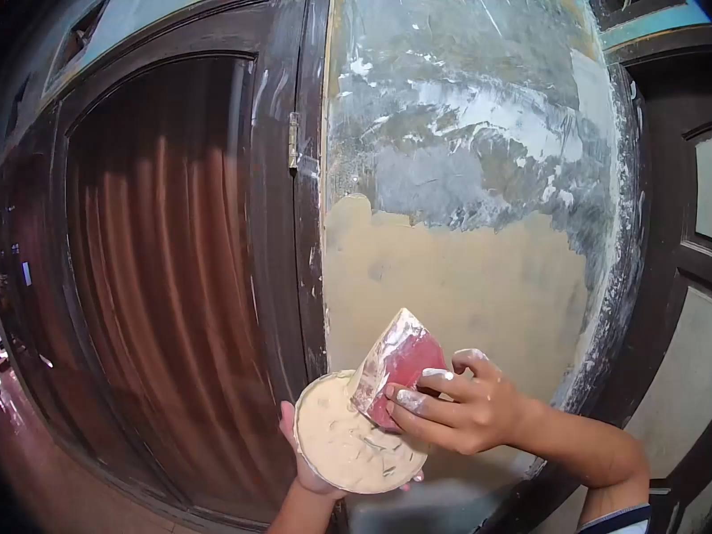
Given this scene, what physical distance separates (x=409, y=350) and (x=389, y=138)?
27.6 cm

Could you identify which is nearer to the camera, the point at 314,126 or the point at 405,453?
the point at 405,453

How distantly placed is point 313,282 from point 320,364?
146 mm

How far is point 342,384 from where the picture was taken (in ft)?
0.989

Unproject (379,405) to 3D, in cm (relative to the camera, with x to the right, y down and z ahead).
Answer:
(2.3, 14.3, 25.8)

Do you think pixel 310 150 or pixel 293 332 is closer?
pixel 310 150

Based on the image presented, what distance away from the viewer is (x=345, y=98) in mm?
331

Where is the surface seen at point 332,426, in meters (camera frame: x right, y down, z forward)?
(-0.027, 0.168, 0.255)

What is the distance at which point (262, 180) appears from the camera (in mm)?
370

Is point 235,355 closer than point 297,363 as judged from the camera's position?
No

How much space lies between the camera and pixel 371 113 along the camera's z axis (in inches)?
13.32

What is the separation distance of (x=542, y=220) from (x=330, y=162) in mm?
353

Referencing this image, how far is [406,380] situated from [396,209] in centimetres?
23.0

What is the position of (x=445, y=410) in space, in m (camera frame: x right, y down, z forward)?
(0.072, 0.118, 0.195)

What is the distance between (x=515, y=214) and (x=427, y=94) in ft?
0.747

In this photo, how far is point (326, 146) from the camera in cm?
35.1

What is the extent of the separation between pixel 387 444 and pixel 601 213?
548 mm

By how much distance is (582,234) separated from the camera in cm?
37.9

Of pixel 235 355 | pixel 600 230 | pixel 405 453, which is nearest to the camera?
pixel 405 453

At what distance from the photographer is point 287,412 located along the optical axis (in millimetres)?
243

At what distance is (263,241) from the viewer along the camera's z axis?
1.299 feet

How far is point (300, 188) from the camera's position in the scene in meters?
0.370

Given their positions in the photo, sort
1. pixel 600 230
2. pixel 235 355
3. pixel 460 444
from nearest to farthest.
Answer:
pixel 460 444, pixel 600 230, pixel 235 355
